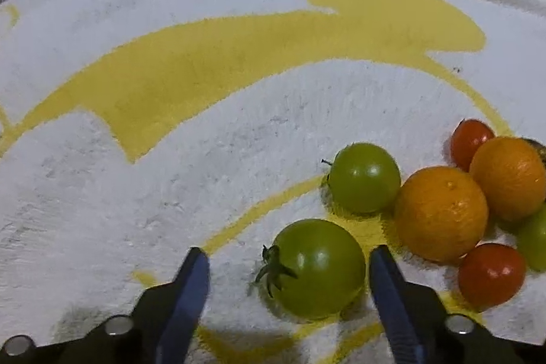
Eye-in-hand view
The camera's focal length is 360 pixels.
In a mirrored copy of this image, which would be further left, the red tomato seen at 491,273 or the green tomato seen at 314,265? the red tomato
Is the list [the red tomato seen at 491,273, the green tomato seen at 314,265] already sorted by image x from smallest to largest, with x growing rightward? no
